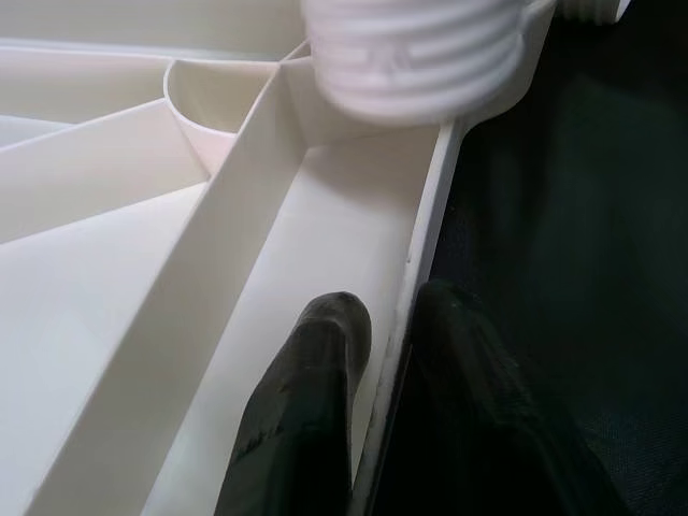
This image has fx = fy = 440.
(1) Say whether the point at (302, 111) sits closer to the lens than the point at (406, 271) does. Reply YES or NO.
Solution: NO.
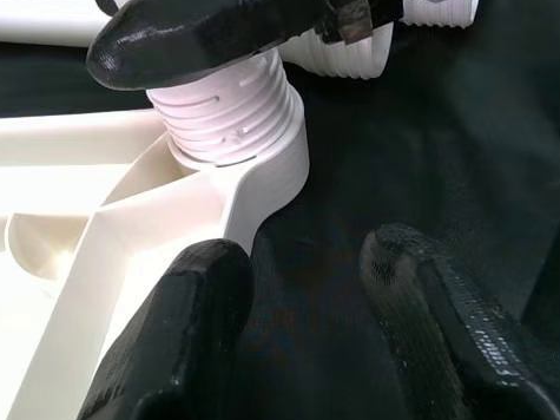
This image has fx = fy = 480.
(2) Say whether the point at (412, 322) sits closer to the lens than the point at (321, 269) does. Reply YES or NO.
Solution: YES.
